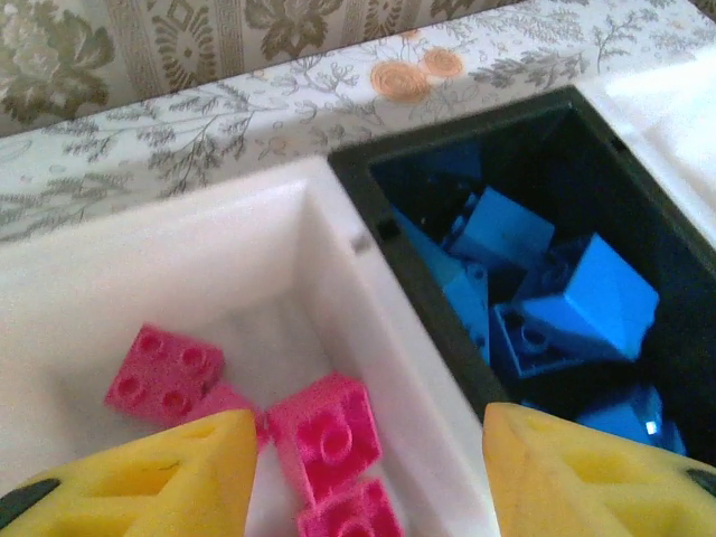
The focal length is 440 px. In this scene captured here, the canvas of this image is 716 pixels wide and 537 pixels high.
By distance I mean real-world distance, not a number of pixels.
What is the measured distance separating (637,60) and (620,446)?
0.386 meters

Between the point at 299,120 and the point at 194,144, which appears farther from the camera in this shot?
the point at 299,120

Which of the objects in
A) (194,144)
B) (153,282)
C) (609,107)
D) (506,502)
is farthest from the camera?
(194,144)

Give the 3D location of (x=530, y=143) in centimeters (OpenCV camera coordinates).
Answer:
(7.5, -5.5, 19.2)

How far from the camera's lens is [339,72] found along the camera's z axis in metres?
0.276

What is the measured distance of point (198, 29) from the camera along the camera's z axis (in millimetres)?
238

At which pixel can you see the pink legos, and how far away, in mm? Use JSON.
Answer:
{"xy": [326, 430], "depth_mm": 147}

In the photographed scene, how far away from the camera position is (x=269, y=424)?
15.9cm

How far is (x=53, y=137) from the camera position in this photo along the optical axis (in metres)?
0.216

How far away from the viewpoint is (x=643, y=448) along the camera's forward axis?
0.070m

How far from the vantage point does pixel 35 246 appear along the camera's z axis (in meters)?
0.113

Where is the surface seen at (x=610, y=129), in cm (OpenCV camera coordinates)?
(10.3, -5.8, 17.9)

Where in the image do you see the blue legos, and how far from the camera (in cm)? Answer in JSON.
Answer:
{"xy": [582, 291], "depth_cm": 16.0}

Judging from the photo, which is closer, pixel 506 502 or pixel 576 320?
pixel 506 502

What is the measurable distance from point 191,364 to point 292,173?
0.263ft

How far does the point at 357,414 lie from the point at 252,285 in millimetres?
68

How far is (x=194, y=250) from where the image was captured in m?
0.138

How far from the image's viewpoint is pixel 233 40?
256 mm

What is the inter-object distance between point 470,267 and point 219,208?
0.116 metres
